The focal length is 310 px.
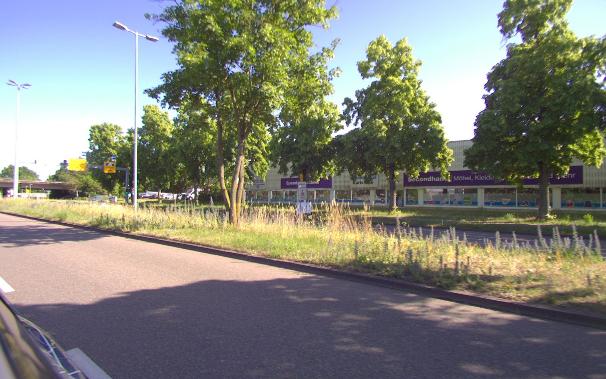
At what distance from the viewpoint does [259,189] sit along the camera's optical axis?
49122 millimetres

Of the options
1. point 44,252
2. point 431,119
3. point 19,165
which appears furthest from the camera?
point 19,165

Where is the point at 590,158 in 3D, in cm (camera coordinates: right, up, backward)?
(2088, 210, -2252)

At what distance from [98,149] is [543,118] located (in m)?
72.9

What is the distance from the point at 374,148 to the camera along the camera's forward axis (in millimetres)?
23620

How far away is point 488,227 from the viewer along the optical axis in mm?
18489

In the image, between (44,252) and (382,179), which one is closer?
(44,252)

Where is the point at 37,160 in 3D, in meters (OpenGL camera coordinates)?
(-33.66, 3.51, -40.56)

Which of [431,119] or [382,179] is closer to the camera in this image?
[431,119]

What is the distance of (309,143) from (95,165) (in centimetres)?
5170

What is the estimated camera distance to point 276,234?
372 inches

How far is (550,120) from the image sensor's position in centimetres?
1759

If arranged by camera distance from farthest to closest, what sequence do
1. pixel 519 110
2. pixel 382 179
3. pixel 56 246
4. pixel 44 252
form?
pixel 382 179 → pixel 519 110 → pixel 56 246 → pixel 44 252

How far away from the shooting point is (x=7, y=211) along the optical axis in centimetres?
2626

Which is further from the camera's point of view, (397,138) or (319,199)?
(319,199)

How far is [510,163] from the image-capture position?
19945 millimetres

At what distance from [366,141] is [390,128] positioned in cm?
365

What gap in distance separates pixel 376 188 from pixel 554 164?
59.5 feet

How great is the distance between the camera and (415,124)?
82.5ft

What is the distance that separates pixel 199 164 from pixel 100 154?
29.4 m

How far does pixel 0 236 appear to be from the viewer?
11.8 metres

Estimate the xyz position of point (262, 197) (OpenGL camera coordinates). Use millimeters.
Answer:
(-5946, -1551, -52522)

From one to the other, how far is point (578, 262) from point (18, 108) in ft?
166
